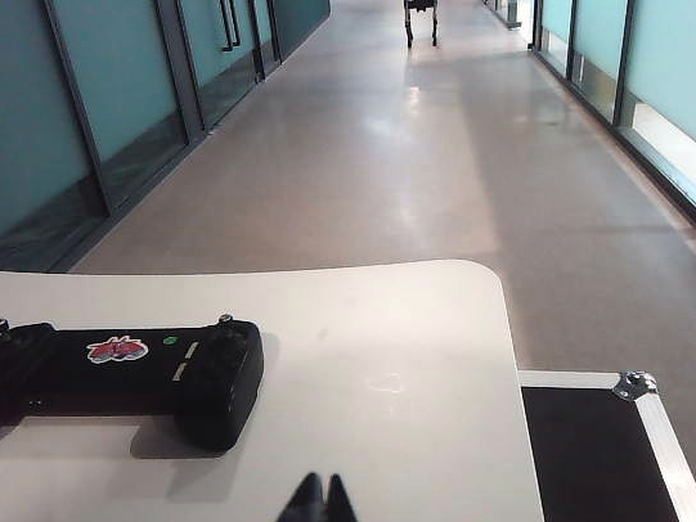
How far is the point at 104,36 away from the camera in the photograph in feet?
8.085

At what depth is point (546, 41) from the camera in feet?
15.182

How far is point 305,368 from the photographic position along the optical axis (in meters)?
0.470

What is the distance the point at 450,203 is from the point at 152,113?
153.7cm

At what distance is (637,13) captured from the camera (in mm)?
2594

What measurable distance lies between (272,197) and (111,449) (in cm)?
230.6

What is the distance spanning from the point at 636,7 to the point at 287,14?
350.1cm

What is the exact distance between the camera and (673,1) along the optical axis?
222.9 cm

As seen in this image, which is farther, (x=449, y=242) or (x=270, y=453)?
(x=449, y=242)

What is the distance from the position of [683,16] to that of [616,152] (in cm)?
77.3

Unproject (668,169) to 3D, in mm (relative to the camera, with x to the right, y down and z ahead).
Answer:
(1366, -392, 2441)

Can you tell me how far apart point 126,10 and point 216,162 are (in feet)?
2.696

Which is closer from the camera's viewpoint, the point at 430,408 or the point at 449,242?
the point at 430,408

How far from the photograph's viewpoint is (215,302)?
0.566 metres

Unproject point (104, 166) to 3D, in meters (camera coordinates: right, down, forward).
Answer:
(-1.008, -0.393, 2.490)

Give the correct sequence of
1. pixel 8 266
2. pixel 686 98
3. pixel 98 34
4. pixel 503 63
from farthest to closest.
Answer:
1. pixel 503 63
2. pixel 98 34
3. pixel 686 98
4. pixel 8 266

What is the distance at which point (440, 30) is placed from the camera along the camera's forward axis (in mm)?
5915

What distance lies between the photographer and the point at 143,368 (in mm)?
442

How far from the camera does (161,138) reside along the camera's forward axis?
3.019 meters

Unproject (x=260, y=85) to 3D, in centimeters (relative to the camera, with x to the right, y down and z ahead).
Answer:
(-68.4, -137.7, 462.2)

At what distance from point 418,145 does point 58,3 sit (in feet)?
5.721

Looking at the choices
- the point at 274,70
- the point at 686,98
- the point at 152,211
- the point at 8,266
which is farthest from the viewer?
the point at 274,70

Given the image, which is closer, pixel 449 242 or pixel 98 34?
pixel 449 242
